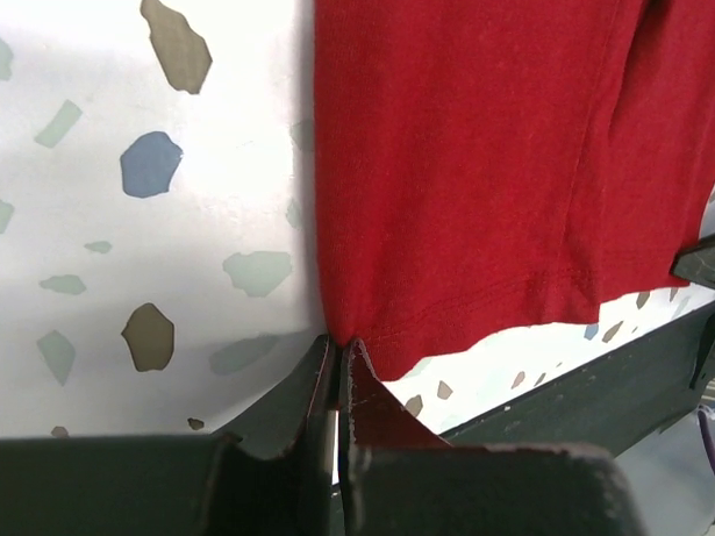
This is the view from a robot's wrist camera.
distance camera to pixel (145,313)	115 millimeters.
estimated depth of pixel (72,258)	101 millimeters.
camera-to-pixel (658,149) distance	201 millimeters.
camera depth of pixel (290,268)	132 millimeters.
